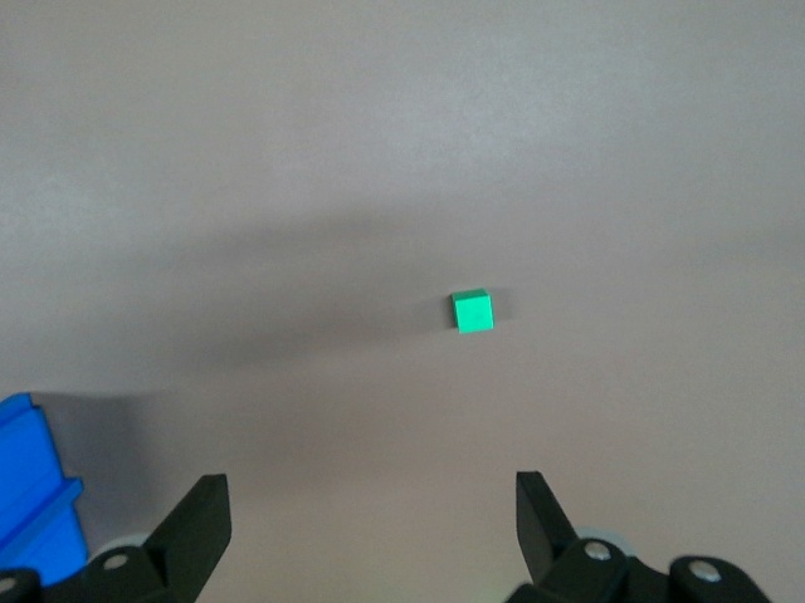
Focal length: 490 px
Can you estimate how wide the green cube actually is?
1.4 inches.

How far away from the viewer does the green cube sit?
19.5 inches.

